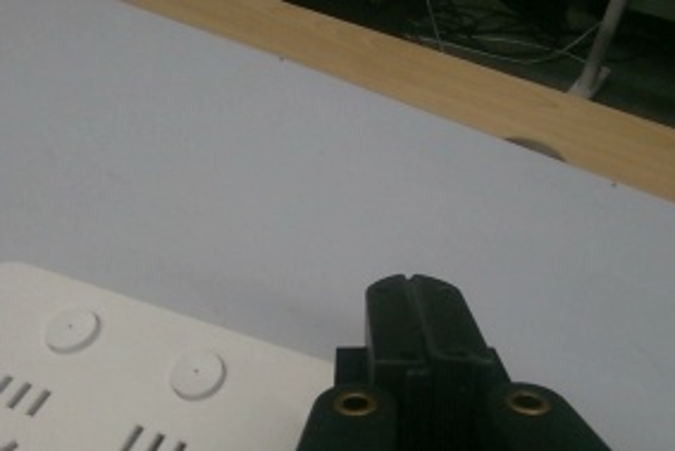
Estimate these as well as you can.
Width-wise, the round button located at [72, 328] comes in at 0.6 in.
